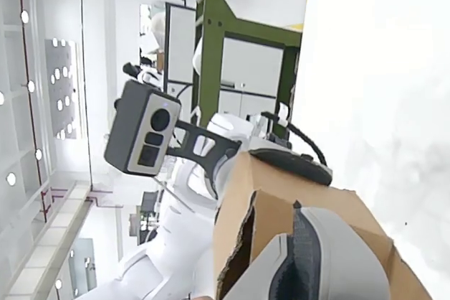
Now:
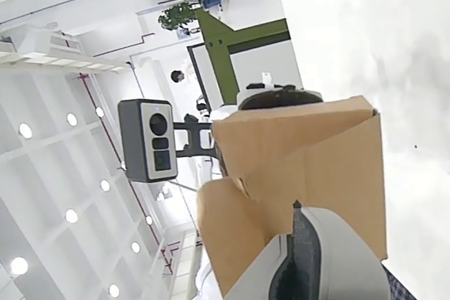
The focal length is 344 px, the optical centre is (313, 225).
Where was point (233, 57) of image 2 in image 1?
[225, 44]
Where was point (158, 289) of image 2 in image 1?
[21, 234]
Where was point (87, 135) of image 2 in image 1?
[0, 35]
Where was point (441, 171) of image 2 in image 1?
[420, 257]
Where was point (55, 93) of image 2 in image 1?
out of view
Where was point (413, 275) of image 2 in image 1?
out of view
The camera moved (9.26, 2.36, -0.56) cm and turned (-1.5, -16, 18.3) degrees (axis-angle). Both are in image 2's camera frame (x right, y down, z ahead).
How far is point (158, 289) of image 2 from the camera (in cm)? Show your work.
Same point in image 1: (21, 234)
Lens distortion: too large to triangulate
Depth by eye ≈ 641.0 cm
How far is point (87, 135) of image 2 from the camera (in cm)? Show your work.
Same point in image 1: (0, 35)
Lens distortion: too large to triangulate
Depth by eye ≈ 599.8 cm
